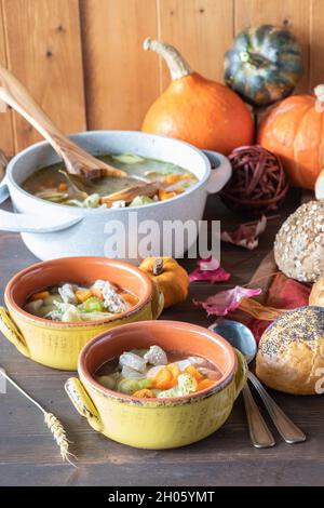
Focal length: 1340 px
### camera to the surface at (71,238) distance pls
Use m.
approx. 1.578 meters

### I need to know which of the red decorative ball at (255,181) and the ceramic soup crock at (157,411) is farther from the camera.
the red decorative ball

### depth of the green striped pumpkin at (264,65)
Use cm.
approx. 187.0 centimeters

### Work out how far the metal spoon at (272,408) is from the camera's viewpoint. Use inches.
approx. 53.2 inches

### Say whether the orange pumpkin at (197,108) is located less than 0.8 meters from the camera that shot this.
no

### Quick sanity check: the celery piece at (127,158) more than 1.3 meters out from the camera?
yes

